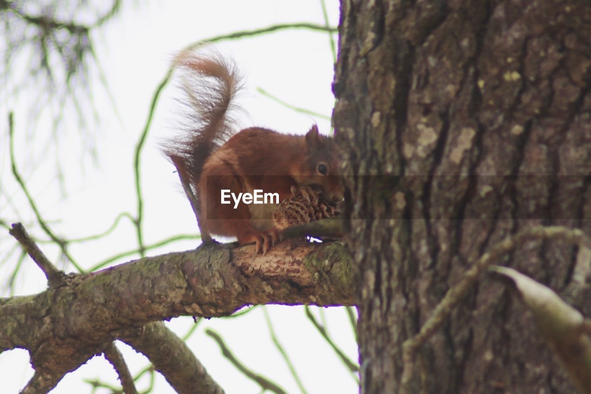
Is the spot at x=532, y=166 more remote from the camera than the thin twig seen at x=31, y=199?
Nope.
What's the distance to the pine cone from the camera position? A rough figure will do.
Approx. 0.93 m.
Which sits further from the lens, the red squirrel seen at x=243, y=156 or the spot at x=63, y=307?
The red squirrel seen at x=243, y=156.
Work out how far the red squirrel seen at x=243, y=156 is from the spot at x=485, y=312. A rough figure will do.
Approx. 0.52 m.
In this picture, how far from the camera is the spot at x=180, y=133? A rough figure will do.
Approx. 1.10 m.
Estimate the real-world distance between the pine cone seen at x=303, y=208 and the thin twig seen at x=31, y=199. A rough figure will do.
Approx. 0.27 m.
